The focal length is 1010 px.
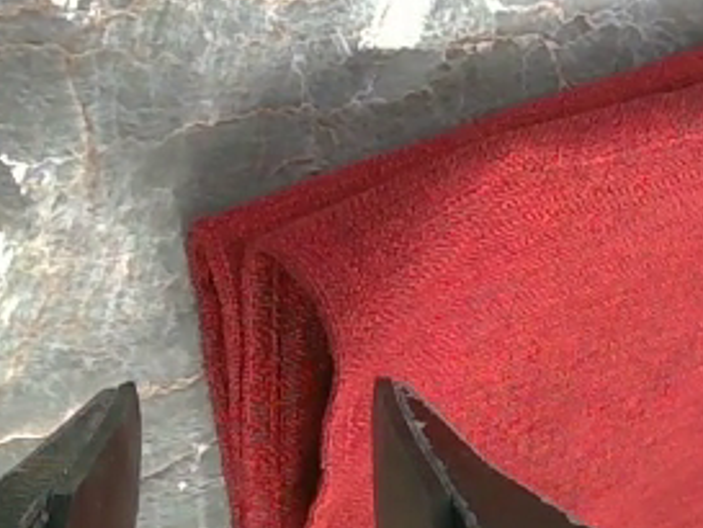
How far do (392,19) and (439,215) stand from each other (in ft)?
0.123

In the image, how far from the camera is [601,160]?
0.205 meters

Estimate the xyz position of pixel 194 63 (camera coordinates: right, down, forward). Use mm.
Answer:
(-26, -33, 164)

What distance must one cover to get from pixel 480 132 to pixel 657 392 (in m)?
0.111

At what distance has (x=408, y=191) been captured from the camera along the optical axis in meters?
0.189

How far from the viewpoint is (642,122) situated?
207 millimetres

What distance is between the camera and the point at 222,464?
211 millimetres

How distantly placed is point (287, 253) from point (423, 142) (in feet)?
0.119

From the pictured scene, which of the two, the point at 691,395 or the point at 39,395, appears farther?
the point at 691,395

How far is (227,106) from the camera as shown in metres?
0.172

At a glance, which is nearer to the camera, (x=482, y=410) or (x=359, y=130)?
(x=359, y=130)

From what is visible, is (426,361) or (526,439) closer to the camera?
(426,361)

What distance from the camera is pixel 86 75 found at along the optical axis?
15.6 centimetres

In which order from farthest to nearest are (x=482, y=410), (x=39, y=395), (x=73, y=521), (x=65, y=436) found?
1. (x=482, y=410)
2. (x=39, y=395)
3. (x=65, y=436)
4. (x=73, y=521)

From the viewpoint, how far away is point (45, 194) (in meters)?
0.162

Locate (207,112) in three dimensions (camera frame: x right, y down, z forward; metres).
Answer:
(-0.025, -0.026, 0.170)

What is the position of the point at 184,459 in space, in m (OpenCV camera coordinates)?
(-0.035, 0.041, 0.207)

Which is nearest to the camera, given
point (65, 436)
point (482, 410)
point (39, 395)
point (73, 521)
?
point (73, 521)

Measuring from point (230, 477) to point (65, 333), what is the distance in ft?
0.178

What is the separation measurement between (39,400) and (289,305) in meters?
0.049

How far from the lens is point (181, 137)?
0.170 metres

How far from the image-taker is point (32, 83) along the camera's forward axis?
0.499 feet

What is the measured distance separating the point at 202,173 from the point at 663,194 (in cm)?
10.3
